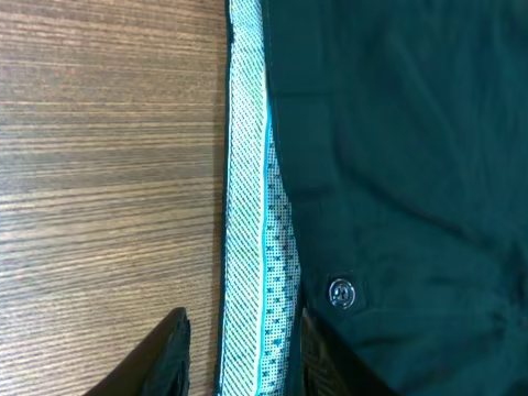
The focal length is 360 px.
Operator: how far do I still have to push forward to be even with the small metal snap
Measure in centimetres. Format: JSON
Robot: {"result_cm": 7.4}
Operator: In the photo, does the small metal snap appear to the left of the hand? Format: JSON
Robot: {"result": false}
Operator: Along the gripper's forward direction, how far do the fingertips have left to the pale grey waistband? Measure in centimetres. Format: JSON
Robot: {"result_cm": 7.9}
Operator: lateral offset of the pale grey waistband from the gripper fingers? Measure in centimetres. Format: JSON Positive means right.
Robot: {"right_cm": 0.3}
